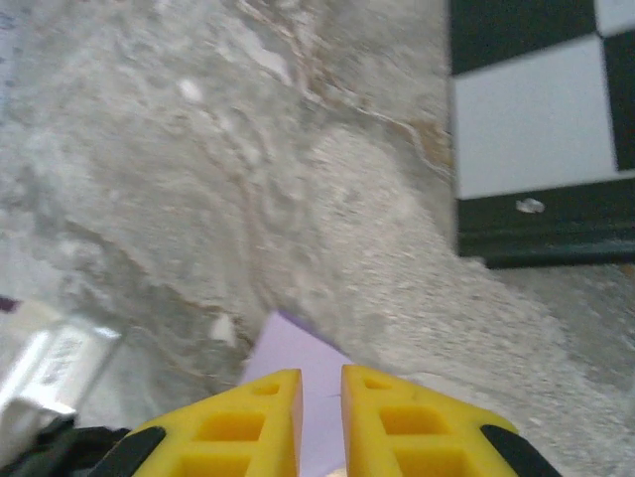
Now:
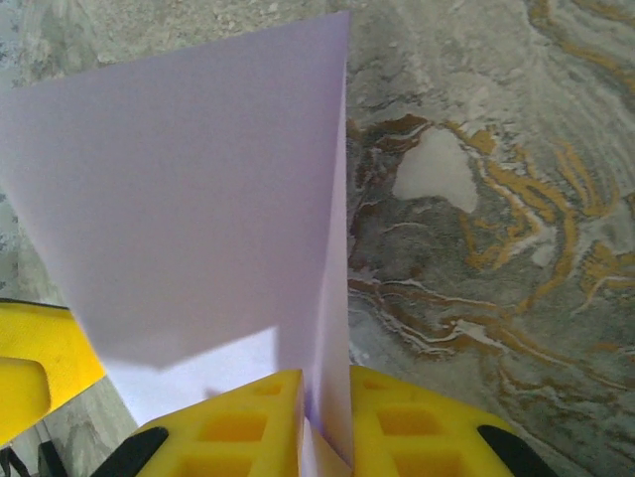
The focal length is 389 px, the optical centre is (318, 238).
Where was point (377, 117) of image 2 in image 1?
[207, 303]
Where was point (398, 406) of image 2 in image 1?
on the gripper
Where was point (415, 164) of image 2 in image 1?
[218, 325]
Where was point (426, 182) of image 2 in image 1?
[221, 333]
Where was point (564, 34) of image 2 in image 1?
[258, 290]
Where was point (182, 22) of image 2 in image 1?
[127, 222]
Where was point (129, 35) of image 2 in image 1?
[92, 213]
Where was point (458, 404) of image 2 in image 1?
on the gripper
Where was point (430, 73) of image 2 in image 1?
[224, 290]
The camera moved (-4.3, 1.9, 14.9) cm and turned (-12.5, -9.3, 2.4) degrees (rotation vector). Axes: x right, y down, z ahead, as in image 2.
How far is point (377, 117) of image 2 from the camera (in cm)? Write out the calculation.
In image 1: (207, 303)
Lens distortion: small
Without the rotation = (207, 303) rotated by (12.5, 9.3, -2.4) degrees = (275, 220)
Disparity in y = 220 − 117 = 103 px
Pixels from centre = 220 − 238 = -18 px
Depth = (focal length × move down − pixels from centre × move ahead) / disparity = (389 × 1.9 − (-18) × 14.9) / 103 = (739.1 − (-268.2)) / 103 = 1007.3 / 103 = 9.8 cm
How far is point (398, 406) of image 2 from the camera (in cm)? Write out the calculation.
In image 1: it moves with the camera, so can't triangulate
Depth ≈ 7.1 cm
